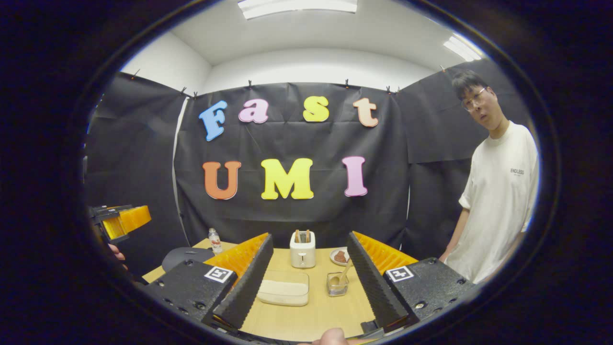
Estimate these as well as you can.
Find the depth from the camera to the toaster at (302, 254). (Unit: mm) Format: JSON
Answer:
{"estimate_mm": 638}
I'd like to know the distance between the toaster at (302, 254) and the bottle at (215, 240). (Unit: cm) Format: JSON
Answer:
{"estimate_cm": 49.8}
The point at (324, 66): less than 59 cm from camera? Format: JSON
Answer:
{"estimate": false}
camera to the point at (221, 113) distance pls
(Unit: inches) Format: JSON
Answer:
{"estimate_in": 37.3}
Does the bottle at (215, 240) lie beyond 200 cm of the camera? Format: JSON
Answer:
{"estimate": false}
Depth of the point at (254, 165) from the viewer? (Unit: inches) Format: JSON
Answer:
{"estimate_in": 39.9}
